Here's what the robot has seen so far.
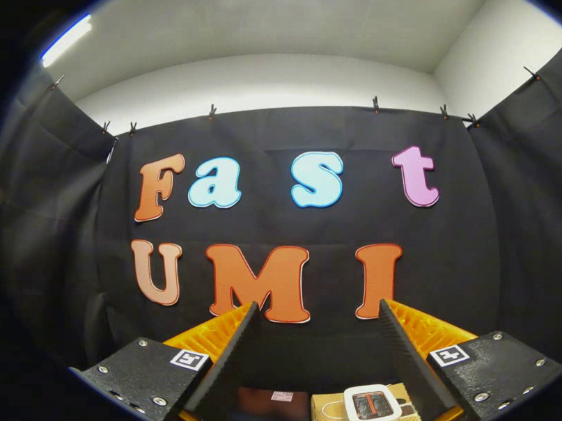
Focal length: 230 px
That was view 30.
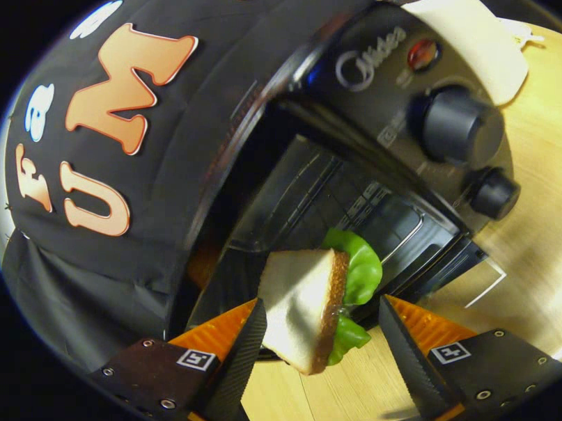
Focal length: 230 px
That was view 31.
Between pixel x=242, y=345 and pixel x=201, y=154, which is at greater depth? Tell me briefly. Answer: As for pixel x=242, y=345 and pixel x=201, y=154, the farther away is pixel x=201, y=154.
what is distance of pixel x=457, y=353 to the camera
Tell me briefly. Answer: Pixel x=457, y=353 lies at roughly 51mm from the camera.
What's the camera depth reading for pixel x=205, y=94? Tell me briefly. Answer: Looking through the camera, pixel x=205, y=94 is about 411mm away.
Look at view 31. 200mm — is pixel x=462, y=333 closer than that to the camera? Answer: Yes.
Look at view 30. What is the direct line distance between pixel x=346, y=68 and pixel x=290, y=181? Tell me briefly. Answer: The actual distance between pixel x=346, y=68 and pixel x=290, y=181 is close to 1536mm.
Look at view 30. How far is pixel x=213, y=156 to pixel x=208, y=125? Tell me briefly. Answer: Pixel x=213, y=156 and pixel x=208, y=125 sit about 202mm from each other.
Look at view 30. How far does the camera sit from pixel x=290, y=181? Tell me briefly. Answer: The estimated depth of pixel x=290, y=181 from the camera is 747mm.
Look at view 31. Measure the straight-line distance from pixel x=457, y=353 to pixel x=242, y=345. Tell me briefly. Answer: The direct distance between pixel x=457, y=353 and pixel x=242, y=345 works out to 97mm.
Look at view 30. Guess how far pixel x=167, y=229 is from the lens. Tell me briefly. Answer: The z-distance from the camera to pixel x=167, y=229 is 796mm.
